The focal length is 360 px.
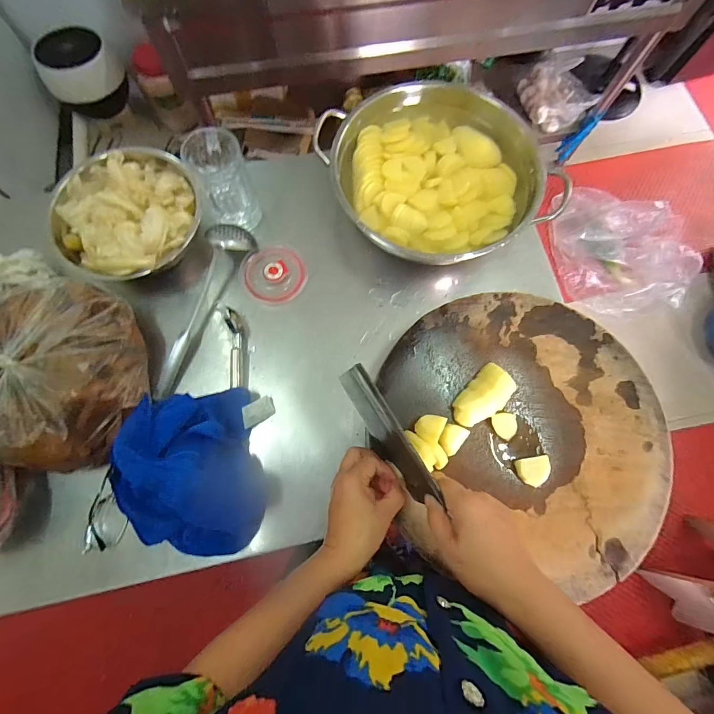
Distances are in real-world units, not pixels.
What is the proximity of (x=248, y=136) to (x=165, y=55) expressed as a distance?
0.408m

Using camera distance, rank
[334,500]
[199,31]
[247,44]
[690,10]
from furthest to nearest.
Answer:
[247,44], [199,31], [690,10], [334,500]

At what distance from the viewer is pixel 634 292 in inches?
55.18

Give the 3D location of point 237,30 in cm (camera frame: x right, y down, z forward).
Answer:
(-47.2, -129.0, 138.8)

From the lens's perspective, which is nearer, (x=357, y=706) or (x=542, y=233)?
(x=357, y=706)

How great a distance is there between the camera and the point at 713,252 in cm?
152.8

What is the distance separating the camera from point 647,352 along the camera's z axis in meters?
1.488

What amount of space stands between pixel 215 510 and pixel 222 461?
0.056 meters

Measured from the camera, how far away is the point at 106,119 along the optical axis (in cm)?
137.7

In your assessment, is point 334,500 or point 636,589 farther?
point 636,589

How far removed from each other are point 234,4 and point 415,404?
172.2 centimetres

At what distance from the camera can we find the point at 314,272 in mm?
575

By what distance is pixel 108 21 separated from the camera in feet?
3.983

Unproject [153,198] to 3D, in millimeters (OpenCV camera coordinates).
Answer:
(-301, -235, 526)

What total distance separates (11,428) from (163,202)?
0.343m

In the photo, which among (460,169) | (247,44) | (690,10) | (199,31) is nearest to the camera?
(460,169)

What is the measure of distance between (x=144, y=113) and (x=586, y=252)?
1.879 meters

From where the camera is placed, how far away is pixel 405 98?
1.620 ft

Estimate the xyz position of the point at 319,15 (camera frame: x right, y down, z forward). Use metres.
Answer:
(-0.155, -1.399, 1.438)

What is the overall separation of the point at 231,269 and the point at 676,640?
1619mm

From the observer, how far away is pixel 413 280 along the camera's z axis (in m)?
0.571

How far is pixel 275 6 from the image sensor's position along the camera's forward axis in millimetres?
1408

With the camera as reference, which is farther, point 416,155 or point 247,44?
point 247,44
